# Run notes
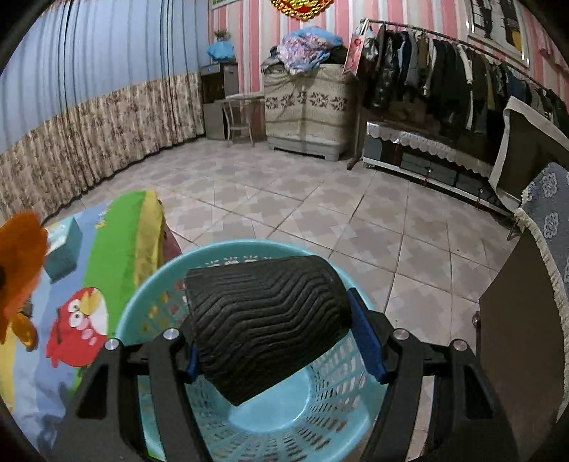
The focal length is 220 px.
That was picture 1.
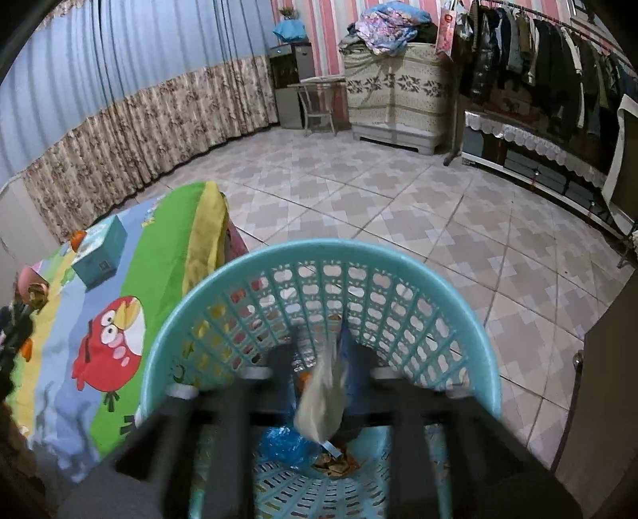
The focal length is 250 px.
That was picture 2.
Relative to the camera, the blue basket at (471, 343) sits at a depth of 0.136 m.
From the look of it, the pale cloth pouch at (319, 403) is 0.086 m from the camera.
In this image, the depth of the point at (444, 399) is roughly 0.067 m.
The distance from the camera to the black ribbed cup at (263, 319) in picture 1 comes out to 0.086 m.
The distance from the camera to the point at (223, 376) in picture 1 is 0.072 m.
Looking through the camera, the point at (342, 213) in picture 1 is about 1.171 m away.
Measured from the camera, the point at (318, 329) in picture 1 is 0.094 m away.
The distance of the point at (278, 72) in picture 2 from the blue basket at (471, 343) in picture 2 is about 2.871 m.
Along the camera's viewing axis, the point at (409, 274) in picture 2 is 0.184 m out.
